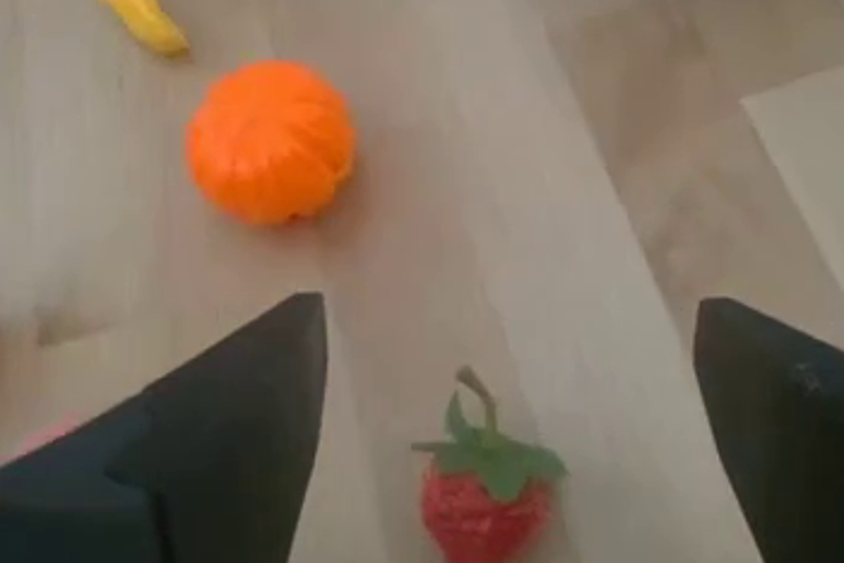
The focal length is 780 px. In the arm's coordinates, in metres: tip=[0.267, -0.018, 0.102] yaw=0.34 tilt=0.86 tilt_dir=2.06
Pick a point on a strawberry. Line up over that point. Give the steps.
Strawberry: pixel (482, 499)
Going straight down, the gripper lands at: (555, 464)
Error right in the image: about -0.018 m
Error up in the image: about -0.009 m
Image right, in the arm's axes = (cos(yaw), sin(yaw)) = (cos(0.34), sin(0.34)) = (0.943, 0.333)
Image up, in the arm's axes = (-sin(yaw), cos(yaw)) = (-0.333, 0.943)
Move = error right * image right + error up * image up = -0.018 * (0.943, 0.333) + (-0.009) * (-0.333, 0.943) = (-0.014, -0.014) m
Target = tip + move = (0.267, -0.018) + (-0.014, -0.014) = (0.253, -0.032) m
Distance to move = sqrt((-0.014)^2 + (-0.014)^2) = 0.01980 m
Lined up before the move (within 0.02 m)? 0.01980 < 0.02, so yes
